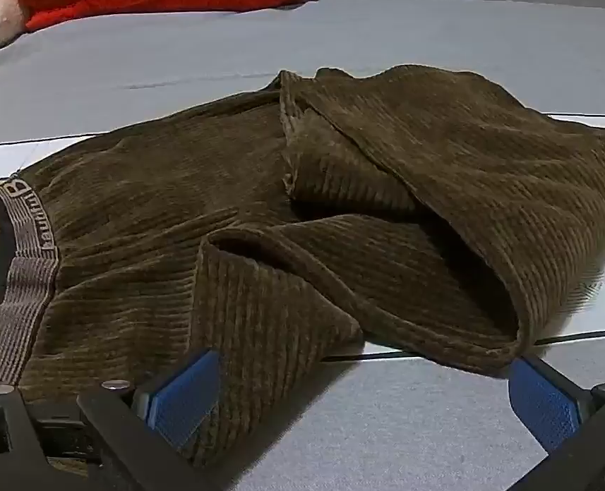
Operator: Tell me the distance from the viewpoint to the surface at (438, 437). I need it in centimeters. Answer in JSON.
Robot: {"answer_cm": 27.2}
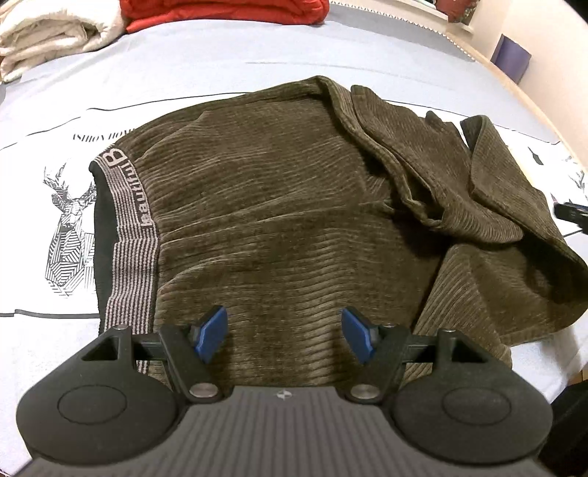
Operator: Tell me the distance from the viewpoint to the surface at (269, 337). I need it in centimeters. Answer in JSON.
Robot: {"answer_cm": 19.1}
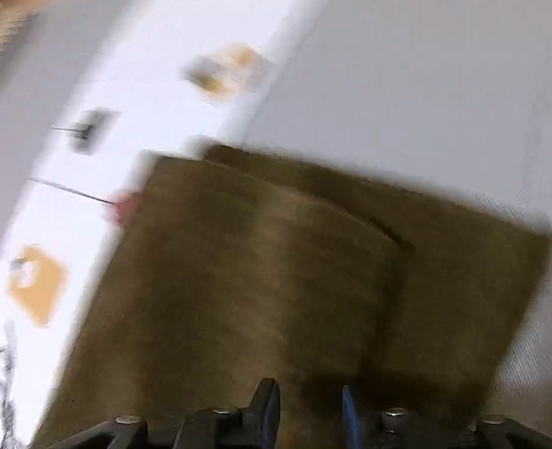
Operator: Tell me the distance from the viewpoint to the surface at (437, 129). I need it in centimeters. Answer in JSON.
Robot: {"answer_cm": 22.7}
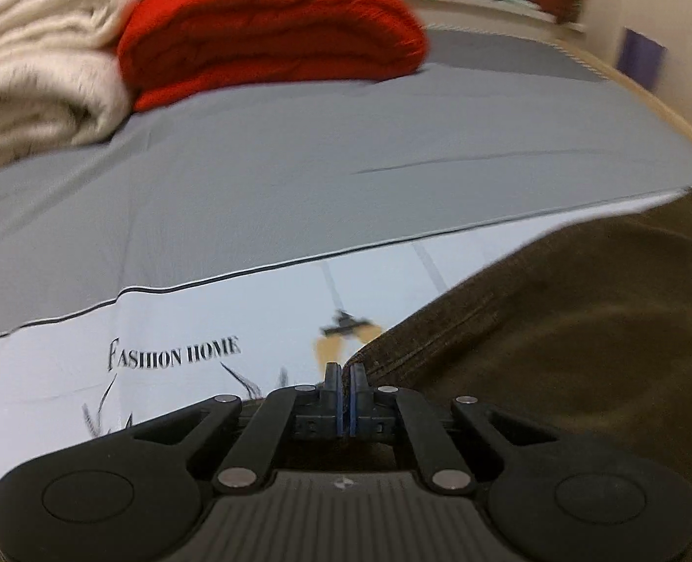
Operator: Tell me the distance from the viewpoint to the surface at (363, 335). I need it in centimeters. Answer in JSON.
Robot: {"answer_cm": 29.1}
